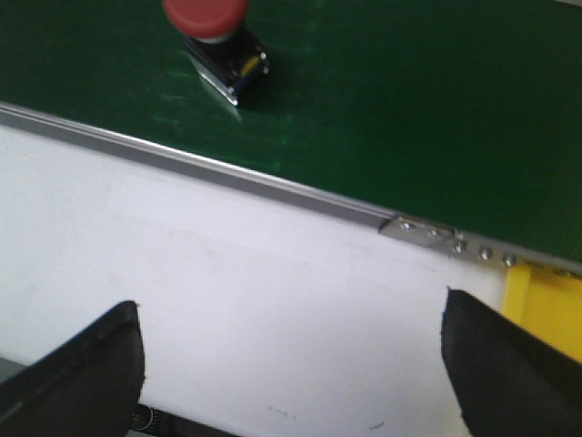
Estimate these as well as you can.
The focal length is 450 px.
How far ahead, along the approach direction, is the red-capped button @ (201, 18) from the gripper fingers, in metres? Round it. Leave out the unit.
0.11
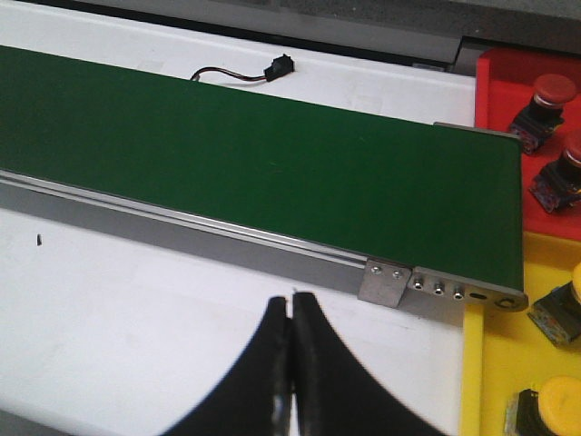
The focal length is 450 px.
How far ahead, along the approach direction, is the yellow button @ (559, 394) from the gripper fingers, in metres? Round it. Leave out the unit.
0.12
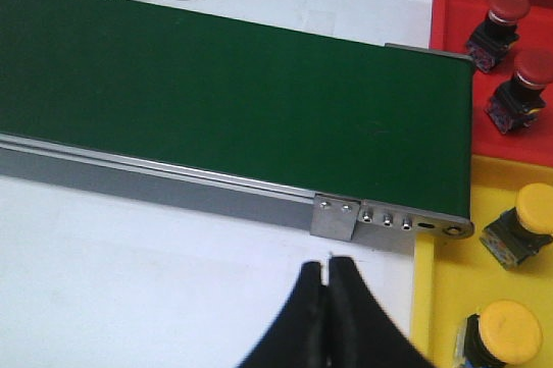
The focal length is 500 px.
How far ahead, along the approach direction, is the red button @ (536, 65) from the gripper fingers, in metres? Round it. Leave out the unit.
0.32
